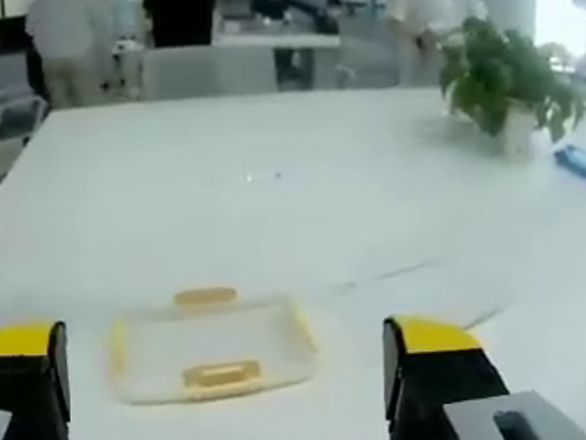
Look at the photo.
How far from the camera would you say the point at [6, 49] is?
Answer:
2591 mm
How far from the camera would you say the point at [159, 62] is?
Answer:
990 mm
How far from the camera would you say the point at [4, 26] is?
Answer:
2522 mm
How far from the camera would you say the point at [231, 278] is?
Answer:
421 mm
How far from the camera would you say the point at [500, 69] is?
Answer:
692 mm
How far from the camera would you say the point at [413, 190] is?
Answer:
631 mm
